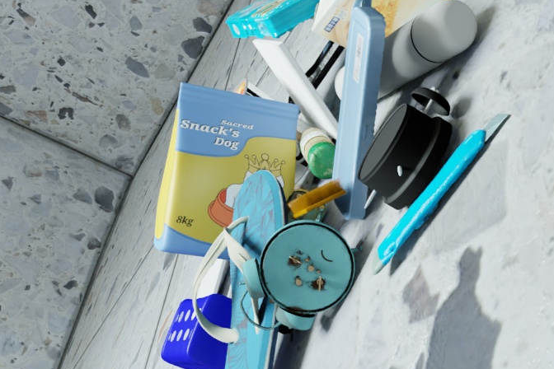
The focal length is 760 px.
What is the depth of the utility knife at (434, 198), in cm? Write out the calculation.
Edges: (499, 113), (374, 267)
Physical size across the line of sight ≈ 16.2 cm
Size in the image = sqrt((499 - 374)^2 + (267 - 113)^2) = 198 px
Distance = focal length * physical size / size in the image = 760 * 16.2 / 198 = 62.2 cm
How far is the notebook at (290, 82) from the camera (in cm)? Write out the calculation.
Edges: (264, 39), (334, 138)
Physical size across the line of sight ≈ 15.5 cm
Size in the image = sqrt((334 - 264)^2 + (138 - 39)^2) = 121 px
Distance = focal length * physical size / size in the image = 760 * 15.5 / 121 = 97.4 cm
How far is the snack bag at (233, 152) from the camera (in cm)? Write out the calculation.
Edges: (233, 92), (201, 256)
Physical size across the line of sight ≈ 20.7 cm
Size in the image = sqrt((233 - 201)^2 + (256 - 92)^2) = 167 px
Distance = focal length * physical size / size in the image = 760 * 20.7 / 167 = 94.2 cm
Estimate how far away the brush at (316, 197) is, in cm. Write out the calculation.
Edges: (290, 212), (340, 185)
Physical size across the line of sight ≈ 5.9 cm
Size in the image = sqrt((340 - 290)^2 + (212 - 185)^2) = 57 px
Distance = focal length * physical size / size in the image = 760 * 5.9 / 57 = 78.7 cm
